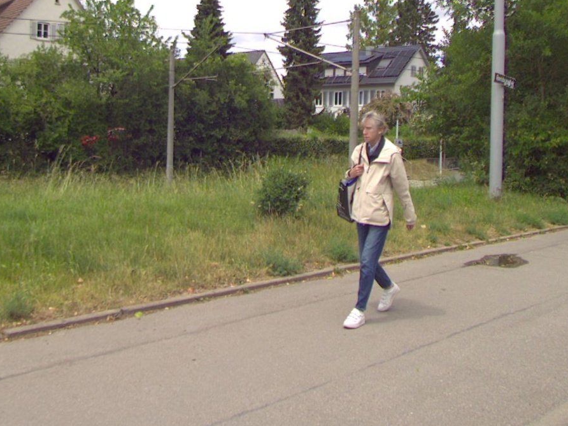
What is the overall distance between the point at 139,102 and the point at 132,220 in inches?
945

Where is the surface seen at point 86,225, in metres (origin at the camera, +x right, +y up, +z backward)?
(-2.31, -0.16, -7.22)

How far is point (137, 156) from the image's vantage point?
108 ft

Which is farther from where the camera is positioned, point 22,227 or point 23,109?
point 23,109

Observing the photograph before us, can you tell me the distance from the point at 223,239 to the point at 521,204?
777 cm

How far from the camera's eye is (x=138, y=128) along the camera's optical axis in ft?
107

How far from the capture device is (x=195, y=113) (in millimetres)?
34070

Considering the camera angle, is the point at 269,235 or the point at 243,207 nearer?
the point at 269,235

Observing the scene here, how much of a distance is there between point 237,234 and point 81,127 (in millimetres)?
24610

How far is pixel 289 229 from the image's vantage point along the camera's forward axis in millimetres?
7973

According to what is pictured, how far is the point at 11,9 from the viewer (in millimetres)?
41356

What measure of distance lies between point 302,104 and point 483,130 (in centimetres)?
3480

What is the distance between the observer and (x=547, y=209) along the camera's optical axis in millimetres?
12769

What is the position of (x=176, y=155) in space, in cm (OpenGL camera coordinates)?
(-593, 302, -3412)

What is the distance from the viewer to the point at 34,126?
2867 cm

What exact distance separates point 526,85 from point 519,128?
1.63 meters

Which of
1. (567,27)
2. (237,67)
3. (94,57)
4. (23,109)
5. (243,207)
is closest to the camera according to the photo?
(243,207)

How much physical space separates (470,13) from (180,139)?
2061 centimetres

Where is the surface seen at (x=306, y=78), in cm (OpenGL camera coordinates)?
(183, 1092, -5345)

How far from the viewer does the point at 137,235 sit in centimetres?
689

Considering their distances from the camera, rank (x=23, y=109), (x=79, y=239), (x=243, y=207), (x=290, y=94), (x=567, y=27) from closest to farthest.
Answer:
(x=79, y=239), (x=243, y=207), (x=567, y=27), (x=23, y=109), (x=290, y=94)

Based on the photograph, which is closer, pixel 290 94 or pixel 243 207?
pixel 243 207

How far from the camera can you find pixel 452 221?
9949mm
